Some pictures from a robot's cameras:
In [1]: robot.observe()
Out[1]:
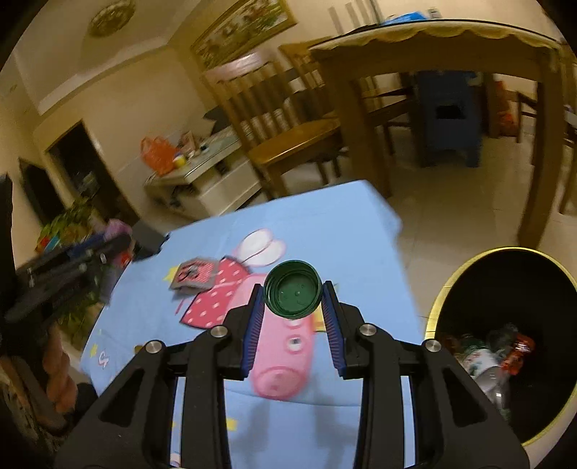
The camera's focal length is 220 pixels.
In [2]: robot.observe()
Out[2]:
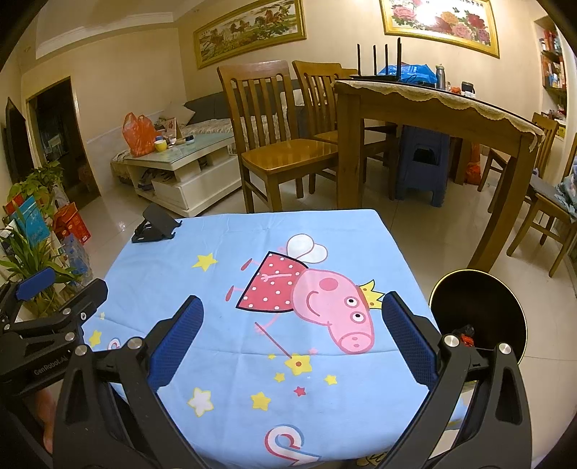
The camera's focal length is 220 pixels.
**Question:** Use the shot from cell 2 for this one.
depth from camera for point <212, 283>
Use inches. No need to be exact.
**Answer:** 14 inches

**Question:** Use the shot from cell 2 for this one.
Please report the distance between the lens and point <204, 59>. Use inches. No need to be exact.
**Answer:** 95 inches

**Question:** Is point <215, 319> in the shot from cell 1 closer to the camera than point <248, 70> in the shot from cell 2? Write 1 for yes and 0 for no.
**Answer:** 1

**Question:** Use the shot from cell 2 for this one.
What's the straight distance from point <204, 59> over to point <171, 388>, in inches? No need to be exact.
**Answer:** 149 inches

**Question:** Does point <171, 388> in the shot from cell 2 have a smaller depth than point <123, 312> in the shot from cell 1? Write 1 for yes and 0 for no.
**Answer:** 1

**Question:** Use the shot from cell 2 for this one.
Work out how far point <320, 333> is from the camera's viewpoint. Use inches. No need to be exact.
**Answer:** 11 inches

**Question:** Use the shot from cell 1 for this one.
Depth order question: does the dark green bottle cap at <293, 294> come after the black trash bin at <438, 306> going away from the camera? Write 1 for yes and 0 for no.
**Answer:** 0

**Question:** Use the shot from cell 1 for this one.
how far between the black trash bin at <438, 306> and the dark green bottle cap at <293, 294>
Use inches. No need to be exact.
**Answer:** 7 inches

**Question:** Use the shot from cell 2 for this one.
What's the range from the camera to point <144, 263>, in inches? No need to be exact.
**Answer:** 16 inches

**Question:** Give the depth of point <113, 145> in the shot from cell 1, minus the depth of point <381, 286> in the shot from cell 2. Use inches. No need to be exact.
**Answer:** 78 inches

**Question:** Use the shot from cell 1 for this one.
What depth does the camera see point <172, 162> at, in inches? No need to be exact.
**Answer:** 66 inches

